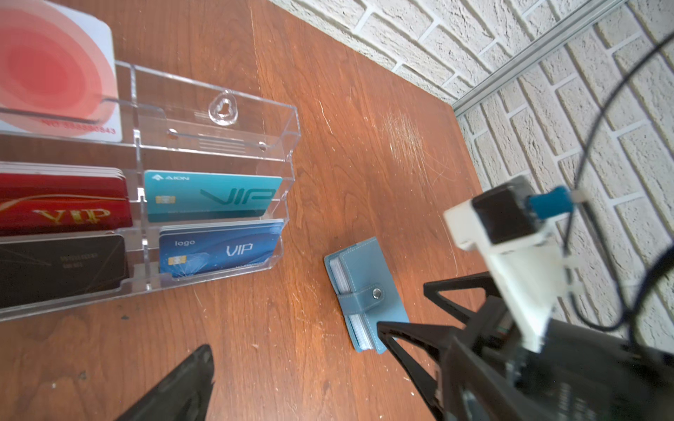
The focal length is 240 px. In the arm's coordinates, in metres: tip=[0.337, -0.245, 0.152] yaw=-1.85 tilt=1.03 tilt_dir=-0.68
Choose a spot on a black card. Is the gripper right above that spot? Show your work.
Black card: pixel (50, 269)
Spot straight below the gripper: (236, 349)
Error right in the picture ≈ -0.117 m
Error up in the picture ≈ 0.040 m
Picture right, in the arm's axes = (cos(yaw), sin(yaw)) = (cos(-1.85), sin(-1.85)) = (-0.276, -0.961)
Picture up, in the arm's axes = (-sin(yaw), cos(yaw)) = (0.961, -0.276)
Move = error right · picture right + error up · picture up = -0.117 · (-0.276, -0.961) + 0.040 · (0.961, -0.276) = (0.071, 0.101) m
Target = tip + move = (0.337, -0.245) + (0.071, 0.101) = (0.408, -0.144) m
Distance to move = √(0.071² + 0.101²) = 0.123 m
Lined up (within 0.02 m)? 0.123 ≥ 0.02, so no
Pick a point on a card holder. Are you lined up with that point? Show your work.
Card holder: pixel (356, 268)
Spot straight below the gripper: (236, 349)
Error right in the picture ≈ 0.107 m
Error up in the picture ≈ 0.071 m
Picture right, in the arm's axes = (cos(yaw), sin(yaw)) = (cos(-1.85), sin(-1.85)) = (-0.276, -0.961)
Picture up, in the arm's axes = (-sin(yaw), cos(yaw)) = (0.961, -0.276)
Move = error right · picture right + error up · picture up = 0.107 · (-0.276, -0.961) + 0.071 · (0.961, -0.276) = (0.039, -0.122) m
Target = tip + move = (0.337, -0.245) + (0.039, -0.122) = (0.376, -0.367) m
Distance to move = √(0.039² + (-0.122)²) = 0.128 m
Lined up (within 0.02 m)? 0.128 ≥ 0.02, so no
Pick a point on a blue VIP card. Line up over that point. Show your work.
Blue VIP card: pixel (186, 196)
Spot straight below the gripper: (236, 349)
Error right in the picture ≈ -0.063 m
Error up in the picture ≈ 0.089 m
Picture right, in the arm's axes = (cos(yaw), sin(yaw)) = (cos(-1.85), sin(-1.85)) = (-0.276, -0.961)
Picture up, in the arm's axes = (-sin(yaw), cos(yaw)) = (0.961, -0.276)
Move = error right · picture right + error up · picture up = -0.063 · (-0.276, -0.961) + 0.089 · (0.961, -0.276) = (0.103, 0.036) m
Target = tip + move = (0.337, -0.245) + (0.103, 0.036) = (0.440, -0.209) m
Distance to move = √(0.103² + 0.036²) = 0.109 m
Lined up to begin with (within 0.02 m)? 0.109 ≥ 0.02, so no
